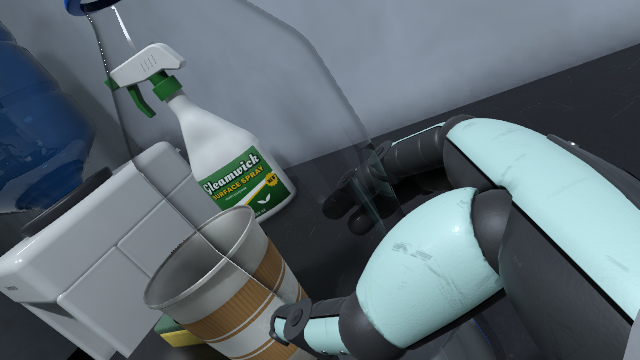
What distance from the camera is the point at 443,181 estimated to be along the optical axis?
0.141 meters

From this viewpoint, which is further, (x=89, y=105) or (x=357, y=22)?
(x=89, y=105)

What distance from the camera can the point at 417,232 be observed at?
0.078 meters

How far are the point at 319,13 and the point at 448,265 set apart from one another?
18.30 inches

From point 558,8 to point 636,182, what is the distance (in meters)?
0.394

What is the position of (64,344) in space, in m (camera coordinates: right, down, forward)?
(-1.795, 1.156, 2.604)

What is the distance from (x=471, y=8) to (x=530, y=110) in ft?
0.427

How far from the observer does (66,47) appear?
74.2 cm

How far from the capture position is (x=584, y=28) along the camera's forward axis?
370 mm

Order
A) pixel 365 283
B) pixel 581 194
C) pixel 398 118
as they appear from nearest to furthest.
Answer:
1. pixel 581 194
2. pixel 365 283
3. pixel 398 118

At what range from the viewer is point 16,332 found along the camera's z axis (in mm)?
2434

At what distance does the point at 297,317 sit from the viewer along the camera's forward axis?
114 millimetres

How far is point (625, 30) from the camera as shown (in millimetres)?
358

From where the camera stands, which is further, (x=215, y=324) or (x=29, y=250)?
(x=29, y=250)

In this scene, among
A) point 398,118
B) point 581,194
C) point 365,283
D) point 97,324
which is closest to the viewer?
point 581,194

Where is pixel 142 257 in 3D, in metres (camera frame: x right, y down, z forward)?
(-0.310, 0.136, 0.648)

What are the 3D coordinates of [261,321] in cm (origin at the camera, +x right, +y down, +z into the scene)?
(-3.7, 9.0, 23.5)

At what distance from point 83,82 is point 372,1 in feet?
2.199

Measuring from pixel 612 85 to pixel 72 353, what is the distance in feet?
10.895

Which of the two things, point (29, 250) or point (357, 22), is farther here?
point (29, 250)

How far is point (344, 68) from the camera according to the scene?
51.1 centimetres

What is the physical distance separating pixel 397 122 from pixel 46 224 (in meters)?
0.614

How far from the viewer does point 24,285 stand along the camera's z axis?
0.559 m
